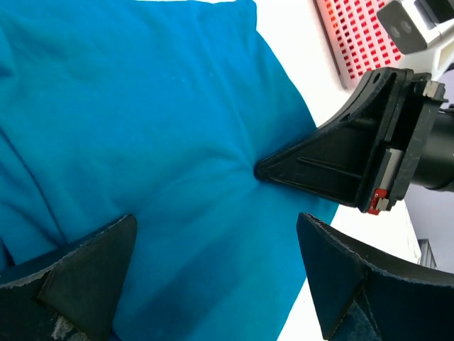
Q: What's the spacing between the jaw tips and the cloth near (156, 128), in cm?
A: Approx. 6.7 centimetres.
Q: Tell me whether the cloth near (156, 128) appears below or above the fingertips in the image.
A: Above.
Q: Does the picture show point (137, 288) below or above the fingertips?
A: Below.
